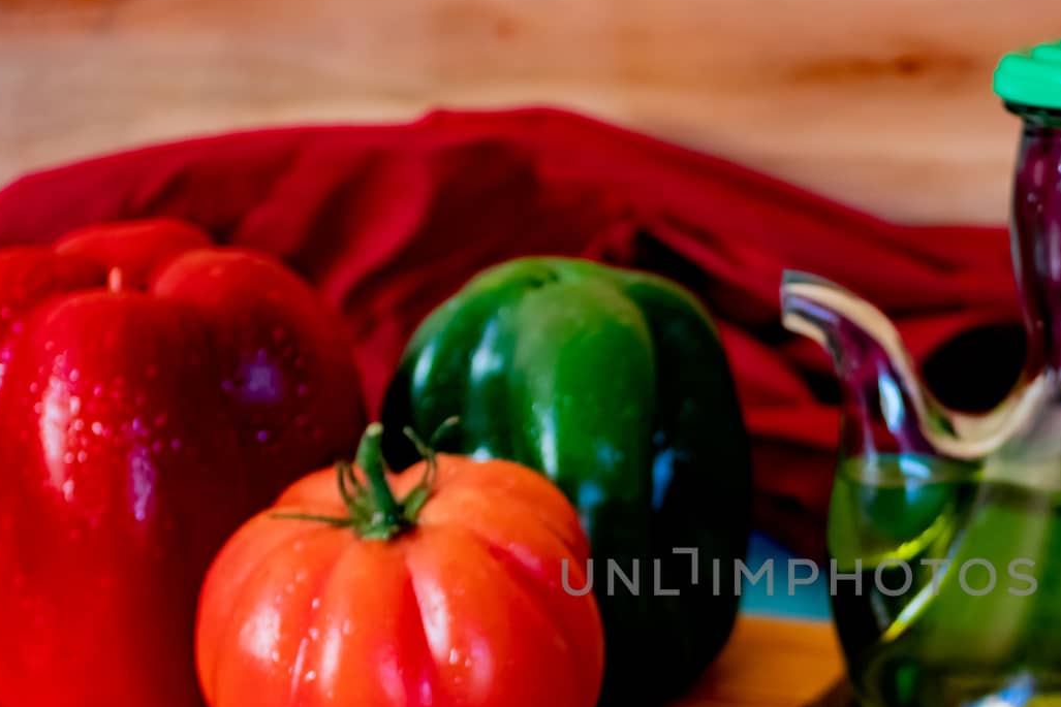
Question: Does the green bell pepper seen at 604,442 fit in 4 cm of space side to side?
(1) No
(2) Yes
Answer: (1)

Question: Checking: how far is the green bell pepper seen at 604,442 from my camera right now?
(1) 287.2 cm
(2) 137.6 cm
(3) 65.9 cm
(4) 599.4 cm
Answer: (3)

